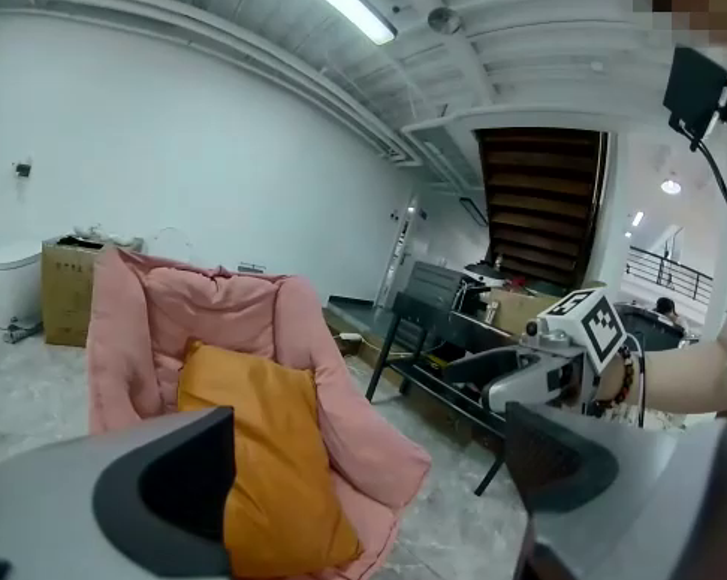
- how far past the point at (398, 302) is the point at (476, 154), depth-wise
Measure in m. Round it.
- The additional distance from the camera to the point at (476, 154), beyond the point at (398, 302), is 0.8 metres.
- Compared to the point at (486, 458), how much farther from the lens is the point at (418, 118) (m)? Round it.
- Along the optical axis, the point at (418, 118) is offset behind the point at (486, 458) by 1.1 metres.
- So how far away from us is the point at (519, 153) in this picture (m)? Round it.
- Judging by eye, the point at (519, 153) is 1.9 metres from the camera.
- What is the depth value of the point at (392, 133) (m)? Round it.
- Seen from the camera, the point at (392, 133) lies at a depth of 2.4 metres.
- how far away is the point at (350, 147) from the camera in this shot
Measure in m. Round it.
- The camera is separated from the point at (350, 147) by 2.6 metres.
